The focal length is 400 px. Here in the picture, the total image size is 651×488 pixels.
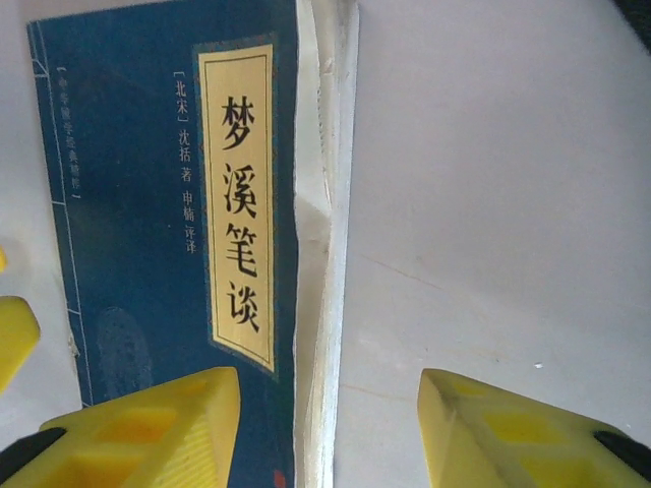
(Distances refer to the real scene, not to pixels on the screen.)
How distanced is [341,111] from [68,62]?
10.8cm

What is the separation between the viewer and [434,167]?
0.358ft

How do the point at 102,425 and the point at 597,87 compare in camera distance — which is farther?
the point at 597,87

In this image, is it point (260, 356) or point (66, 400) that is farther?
point (66, 400)

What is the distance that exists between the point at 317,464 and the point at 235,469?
0.120 feet

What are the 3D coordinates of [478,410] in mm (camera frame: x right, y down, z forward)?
(28, 30, 70)

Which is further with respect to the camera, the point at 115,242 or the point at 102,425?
the point at 115,242

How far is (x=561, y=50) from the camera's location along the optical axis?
9.2 cm

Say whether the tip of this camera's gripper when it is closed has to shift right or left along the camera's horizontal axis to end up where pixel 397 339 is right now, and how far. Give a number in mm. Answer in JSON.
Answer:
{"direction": "right", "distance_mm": 22}

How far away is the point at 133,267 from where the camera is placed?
0.15 metres

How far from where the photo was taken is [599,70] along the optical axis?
0.297ft

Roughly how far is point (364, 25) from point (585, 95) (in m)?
0.06

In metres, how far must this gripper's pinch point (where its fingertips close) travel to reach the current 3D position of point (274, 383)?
0.05

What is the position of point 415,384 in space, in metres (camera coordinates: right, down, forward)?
(0.030, 0.046, 0.127)

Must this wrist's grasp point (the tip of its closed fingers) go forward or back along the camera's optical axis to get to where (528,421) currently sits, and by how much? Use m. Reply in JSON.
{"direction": "back", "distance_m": 0.023}

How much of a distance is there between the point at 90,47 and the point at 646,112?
0.17m

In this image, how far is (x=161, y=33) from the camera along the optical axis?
0.12m

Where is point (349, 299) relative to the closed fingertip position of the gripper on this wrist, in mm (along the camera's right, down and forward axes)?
(7, -16, 35)

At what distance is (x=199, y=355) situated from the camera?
150 mm

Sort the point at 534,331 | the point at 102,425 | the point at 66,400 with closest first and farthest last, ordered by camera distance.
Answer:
the point at 102,425
the point at 534,331
the point at 66,400

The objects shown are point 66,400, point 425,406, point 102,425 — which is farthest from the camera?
point 66,400

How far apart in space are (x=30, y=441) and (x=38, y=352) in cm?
17.6

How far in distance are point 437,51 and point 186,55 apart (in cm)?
7.4

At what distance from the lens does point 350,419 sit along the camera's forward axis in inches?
5.50

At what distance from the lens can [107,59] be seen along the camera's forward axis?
137 mm

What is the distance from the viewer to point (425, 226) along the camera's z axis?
114 mm

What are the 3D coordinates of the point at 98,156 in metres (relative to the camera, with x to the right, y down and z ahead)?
(-0.085, -0.033, 0.149)
